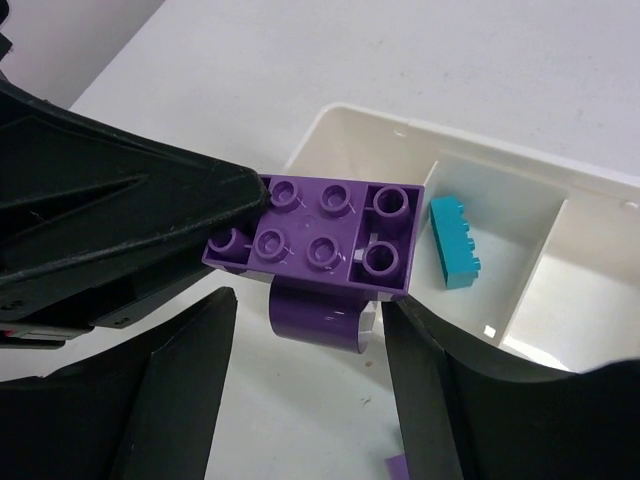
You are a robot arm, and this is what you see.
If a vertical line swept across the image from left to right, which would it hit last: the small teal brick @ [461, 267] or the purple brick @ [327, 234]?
The small teal brick

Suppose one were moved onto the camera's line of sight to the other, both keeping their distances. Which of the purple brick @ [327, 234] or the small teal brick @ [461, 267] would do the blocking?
The purple brick

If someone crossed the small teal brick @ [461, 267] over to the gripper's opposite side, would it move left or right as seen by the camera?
Left

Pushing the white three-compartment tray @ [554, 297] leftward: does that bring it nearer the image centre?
Yes

